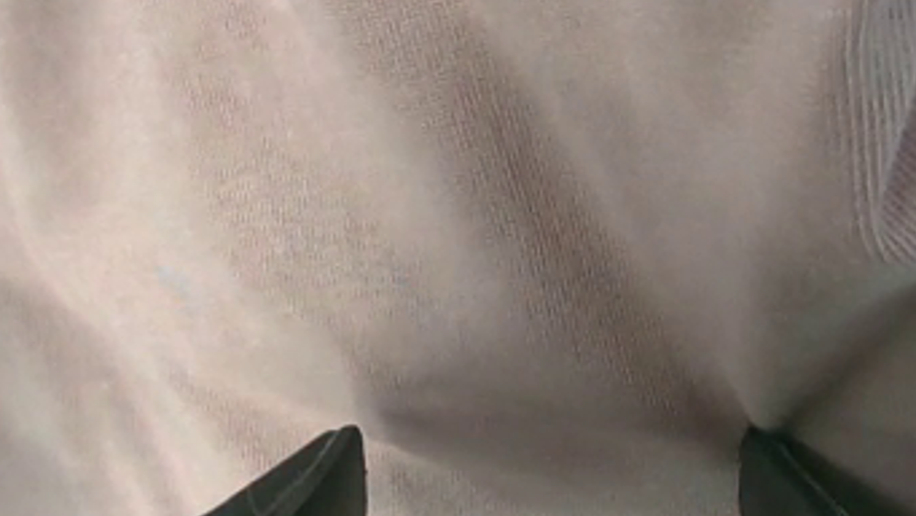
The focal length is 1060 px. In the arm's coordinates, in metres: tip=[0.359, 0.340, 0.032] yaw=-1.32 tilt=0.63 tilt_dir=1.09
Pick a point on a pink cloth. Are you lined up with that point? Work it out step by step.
Pink cloth: at (554, 73)
Spot straight below the gripper: (551, 452)
Gap right in the picture ~ 0.004 m
Gap up in the picture ~ 0.055 m
Picture right, in the arm's axes = (cos(yaw), sin(yaw)) = (cos(-1.32), sin(-1.32)) = (0.248, -0.969)
Picture up, in the arm's axes = (-sin(yaw), cos(yaw)) = (0.969, 0.248)
Move = gap right * picture right + gap up * picture up = 0.004 * (0.248, -0.969) + 0.055 * (0.969, 0.248) = (0.054, 0.010) m
Target = tip + move = (0.359, 0.340) + (0.054, 0.010) = (0.413, 0.350) m
Distance to move = sqrt(0.054**2 + 0.010**2) = 0.055 m
Lined up (within 0.02 m)? 0.055 >= 0.02, so no
